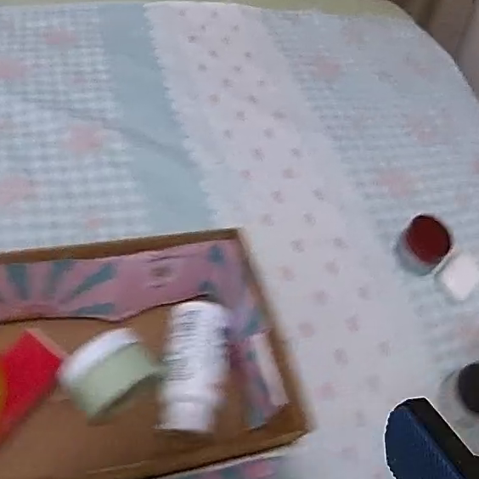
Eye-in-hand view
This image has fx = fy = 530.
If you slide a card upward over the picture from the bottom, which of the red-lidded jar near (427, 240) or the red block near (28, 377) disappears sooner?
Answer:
The red block.
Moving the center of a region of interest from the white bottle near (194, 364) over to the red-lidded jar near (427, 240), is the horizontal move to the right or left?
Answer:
Right.
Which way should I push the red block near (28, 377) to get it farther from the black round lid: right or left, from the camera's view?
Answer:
Left.
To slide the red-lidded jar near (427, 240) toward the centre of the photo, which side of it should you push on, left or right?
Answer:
Right.
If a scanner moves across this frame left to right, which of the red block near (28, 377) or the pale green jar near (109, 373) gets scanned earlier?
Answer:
The red block.
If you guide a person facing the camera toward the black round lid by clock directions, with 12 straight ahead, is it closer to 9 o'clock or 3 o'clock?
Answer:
9 o'clock.
